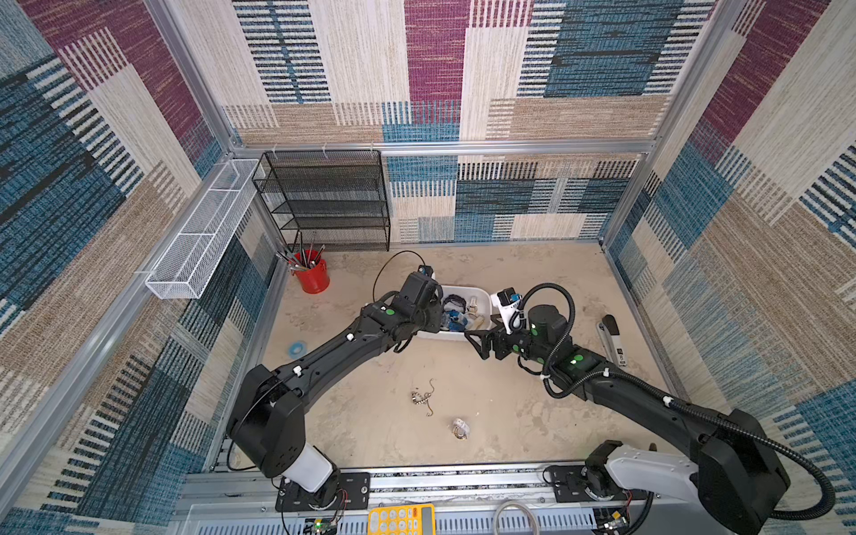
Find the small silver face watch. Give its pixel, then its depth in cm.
(461, 431), 78.8 cm
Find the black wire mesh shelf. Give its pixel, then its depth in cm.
(327, 198), 110.9 cm
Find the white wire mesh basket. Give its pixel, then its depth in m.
(185, 265), 0.722 m
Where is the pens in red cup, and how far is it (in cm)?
(304, 263), 106.6 cm
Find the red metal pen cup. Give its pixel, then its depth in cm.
(314, 279), 106.6 cm
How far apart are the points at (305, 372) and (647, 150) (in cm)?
106.3
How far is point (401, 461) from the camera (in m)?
0.791
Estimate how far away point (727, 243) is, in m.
0.753
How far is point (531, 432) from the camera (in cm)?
83.2
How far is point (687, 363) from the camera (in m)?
0.894
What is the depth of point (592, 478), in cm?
67.3
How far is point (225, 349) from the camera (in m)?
0.927
